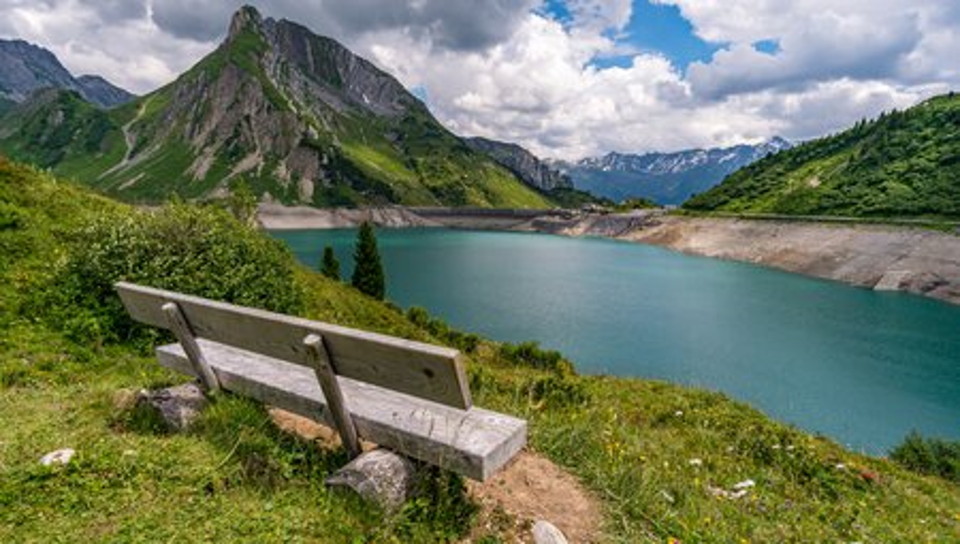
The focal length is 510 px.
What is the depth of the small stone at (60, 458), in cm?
458.4
